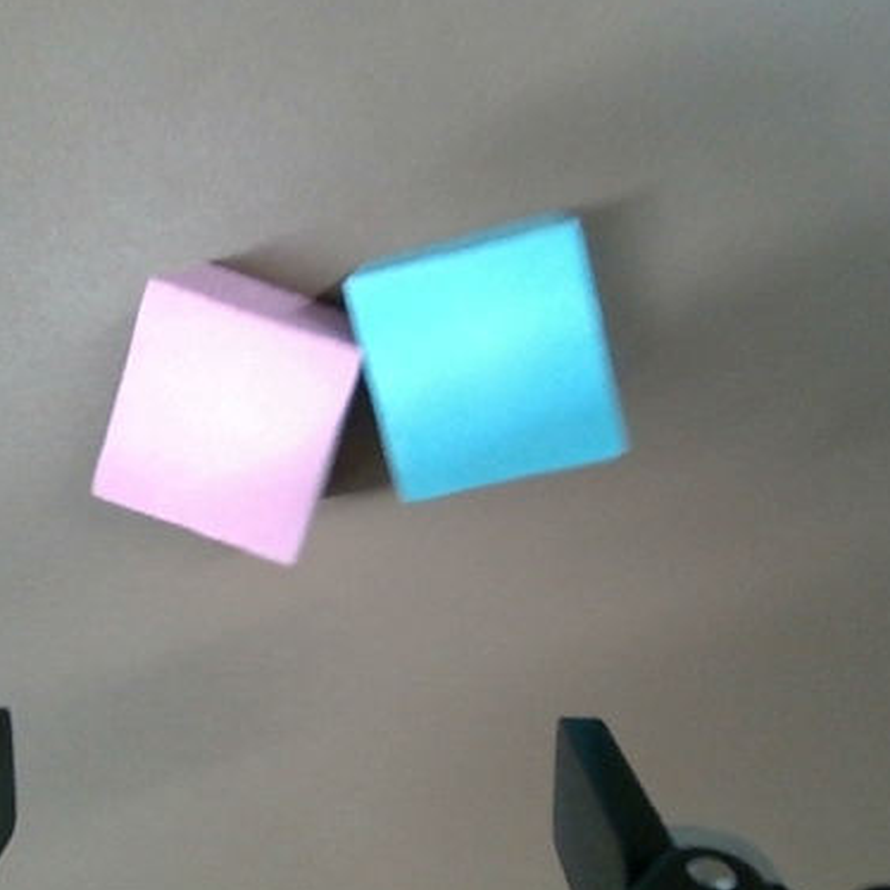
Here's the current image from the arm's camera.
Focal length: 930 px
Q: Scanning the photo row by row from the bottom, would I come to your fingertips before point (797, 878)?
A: no
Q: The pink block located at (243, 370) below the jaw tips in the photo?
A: no
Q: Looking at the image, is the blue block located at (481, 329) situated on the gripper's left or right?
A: right
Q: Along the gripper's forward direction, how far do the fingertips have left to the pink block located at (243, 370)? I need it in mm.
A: 84 mm
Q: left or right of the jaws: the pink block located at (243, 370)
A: left
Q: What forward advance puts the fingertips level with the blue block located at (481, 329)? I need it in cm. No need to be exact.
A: 8 cm
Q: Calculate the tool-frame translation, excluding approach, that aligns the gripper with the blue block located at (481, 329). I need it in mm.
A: right 45 mm and up 78 mm
